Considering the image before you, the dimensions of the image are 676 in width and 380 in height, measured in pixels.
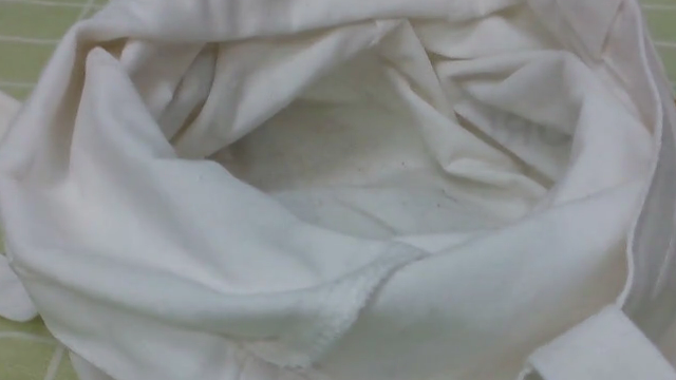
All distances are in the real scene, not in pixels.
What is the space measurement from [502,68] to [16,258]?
187mm

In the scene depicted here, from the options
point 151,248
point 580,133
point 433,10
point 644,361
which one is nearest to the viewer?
point 644,361

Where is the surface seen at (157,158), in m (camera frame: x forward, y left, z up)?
(0.236, 0.045, 0.008)

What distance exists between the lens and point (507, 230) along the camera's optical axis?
0.232 meters

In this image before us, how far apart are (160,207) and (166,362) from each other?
3.8 centimetres

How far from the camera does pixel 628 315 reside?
9.02 inches

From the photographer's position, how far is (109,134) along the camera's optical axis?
0.246m

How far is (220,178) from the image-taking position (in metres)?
0.235

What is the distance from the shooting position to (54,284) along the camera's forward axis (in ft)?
0.758

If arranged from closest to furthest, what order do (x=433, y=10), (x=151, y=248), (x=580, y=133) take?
(x=151, y=248) < (x=580, y=133) < (x=433, y=10)

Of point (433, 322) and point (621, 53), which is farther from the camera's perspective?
point (621, 53)

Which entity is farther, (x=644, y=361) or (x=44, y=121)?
(x=44, y=121)

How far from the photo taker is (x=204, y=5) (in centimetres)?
31.1

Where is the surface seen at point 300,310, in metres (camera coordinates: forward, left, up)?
(0.210, 0.008, -0.027)

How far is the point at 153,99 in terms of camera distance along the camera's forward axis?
0.299 m

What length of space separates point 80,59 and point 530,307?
0.470ft

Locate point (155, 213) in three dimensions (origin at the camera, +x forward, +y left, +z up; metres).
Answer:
(0.235, 0.045, -0.006)

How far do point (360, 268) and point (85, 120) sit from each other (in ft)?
0.300

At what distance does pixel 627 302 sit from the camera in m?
0.226

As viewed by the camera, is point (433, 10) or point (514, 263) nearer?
point (514, 263)

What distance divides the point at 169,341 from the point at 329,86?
18.8 cm

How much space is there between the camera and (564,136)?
1.129ft

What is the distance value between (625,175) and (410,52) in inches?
4.86
